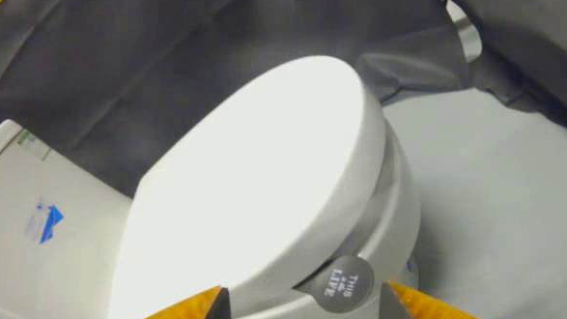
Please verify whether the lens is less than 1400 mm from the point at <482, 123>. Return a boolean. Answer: True
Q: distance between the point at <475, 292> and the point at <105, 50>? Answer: Looks like 1118 mm.
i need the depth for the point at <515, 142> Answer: I'd estimate 549 mm.
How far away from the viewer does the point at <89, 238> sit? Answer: Around 447 mm.
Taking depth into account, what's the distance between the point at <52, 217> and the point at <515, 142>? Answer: That's roughly 929 mm.
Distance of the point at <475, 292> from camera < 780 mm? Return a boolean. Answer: True
